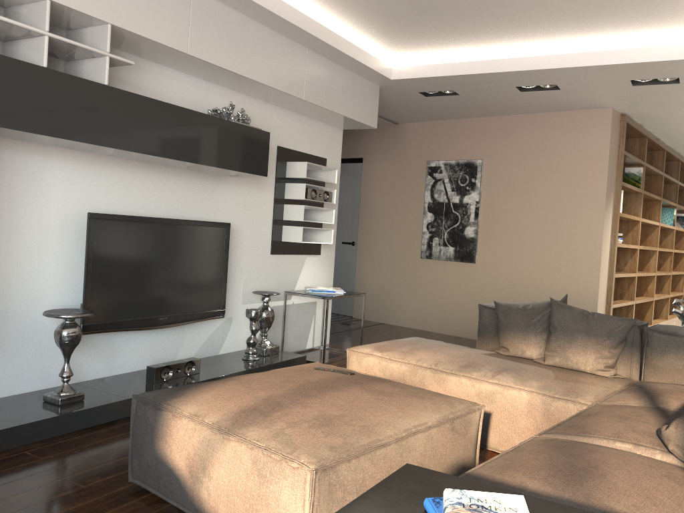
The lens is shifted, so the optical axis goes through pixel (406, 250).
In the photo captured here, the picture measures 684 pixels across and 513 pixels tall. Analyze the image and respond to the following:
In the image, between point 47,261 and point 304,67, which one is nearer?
point 47,261

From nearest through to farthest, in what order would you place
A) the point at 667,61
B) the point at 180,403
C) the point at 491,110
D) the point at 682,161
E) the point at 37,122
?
the point at 180,403 < the point at 37,122 < the point at 667,61 < the point at 491,110 < the point at 682,161

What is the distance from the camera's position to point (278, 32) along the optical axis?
13.9 ft

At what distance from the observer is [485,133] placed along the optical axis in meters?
6.58

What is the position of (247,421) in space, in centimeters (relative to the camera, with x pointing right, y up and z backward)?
(-57, -61, -209)

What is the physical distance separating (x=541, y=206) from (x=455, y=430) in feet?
13.6

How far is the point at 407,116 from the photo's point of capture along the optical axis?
6.85 m

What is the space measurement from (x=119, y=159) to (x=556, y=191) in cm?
414

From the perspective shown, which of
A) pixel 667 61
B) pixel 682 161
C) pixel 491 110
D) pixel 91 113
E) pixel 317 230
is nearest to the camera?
pixel 91 113

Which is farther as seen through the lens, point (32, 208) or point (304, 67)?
point (304, 67)

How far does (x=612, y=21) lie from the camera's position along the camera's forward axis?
408 cm

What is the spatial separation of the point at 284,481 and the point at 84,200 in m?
2.40

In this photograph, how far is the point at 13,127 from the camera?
105 inches

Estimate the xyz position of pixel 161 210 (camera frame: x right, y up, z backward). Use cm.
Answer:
(-162, 27, -389)

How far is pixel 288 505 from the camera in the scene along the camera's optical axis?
5.93 feet

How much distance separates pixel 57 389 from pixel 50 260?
0.71 meters

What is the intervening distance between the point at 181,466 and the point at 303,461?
0.60m

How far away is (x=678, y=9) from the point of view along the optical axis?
382 centimetres

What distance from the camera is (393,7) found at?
411 centimetres

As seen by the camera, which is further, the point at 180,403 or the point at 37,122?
the point at 37,122

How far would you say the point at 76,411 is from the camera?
294cm

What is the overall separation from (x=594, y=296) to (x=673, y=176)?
345cm

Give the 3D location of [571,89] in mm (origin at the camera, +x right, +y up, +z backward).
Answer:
(1465, 1428, -5218)
